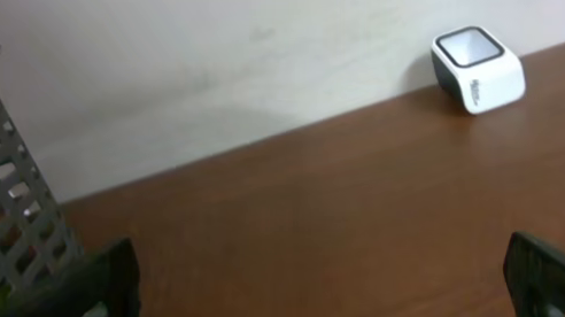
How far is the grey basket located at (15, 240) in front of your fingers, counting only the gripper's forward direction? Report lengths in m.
0.156
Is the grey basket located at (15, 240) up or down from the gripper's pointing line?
down
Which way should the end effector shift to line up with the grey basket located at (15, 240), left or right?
left
